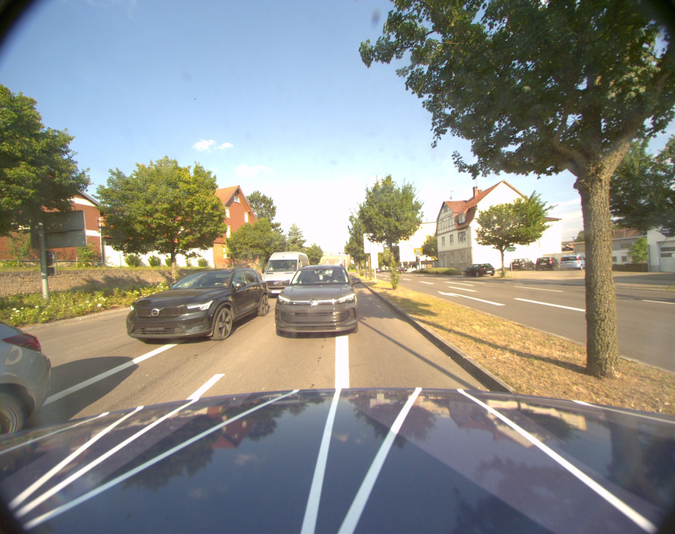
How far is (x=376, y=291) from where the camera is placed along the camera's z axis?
14.1 meters

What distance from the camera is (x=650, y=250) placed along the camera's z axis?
71.7 ft

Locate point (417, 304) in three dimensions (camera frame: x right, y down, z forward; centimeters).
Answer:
(302, 132, 913)

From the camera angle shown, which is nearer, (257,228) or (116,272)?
(116,272)

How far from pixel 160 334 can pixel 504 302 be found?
37.9ft

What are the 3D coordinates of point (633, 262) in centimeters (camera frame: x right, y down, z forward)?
(4134, -96, 3323)

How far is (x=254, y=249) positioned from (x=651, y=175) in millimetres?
26876

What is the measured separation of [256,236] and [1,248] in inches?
645

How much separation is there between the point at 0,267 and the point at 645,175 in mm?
36129

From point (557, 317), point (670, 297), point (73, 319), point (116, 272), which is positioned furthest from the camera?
point (116, 272)

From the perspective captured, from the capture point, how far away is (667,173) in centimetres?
1054

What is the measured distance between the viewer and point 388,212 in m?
11.6

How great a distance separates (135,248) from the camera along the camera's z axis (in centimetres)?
1365

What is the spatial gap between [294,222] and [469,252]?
1375 inches

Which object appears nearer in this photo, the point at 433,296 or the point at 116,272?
the point at 433,296

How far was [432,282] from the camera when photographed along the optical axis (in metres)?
21.9

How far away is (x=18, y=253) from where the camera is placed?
15832 mm

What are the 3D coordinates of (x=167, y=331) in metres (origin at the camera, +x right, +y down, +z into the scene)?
(-3.24, 1.15, 4.47)

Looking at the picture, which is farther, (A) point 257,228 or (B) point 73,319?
(A) point 257,228

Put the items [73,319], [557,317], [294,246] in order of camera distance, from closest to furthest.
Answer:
[557,317] → [73,319] → [294,246]

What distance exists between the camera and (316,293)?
5520mm

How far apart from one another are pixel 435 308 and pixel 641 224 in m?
12.6

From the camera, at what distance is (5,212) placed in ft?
22.0
